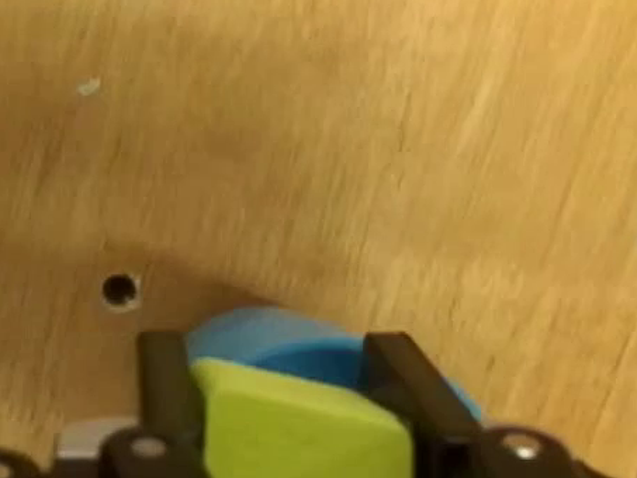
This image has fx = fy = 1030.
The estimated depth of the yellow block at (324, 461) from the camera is 145mm.
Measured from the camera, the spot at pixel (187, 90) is 272mm away.
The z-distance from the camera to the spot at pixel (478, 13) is 285mm.
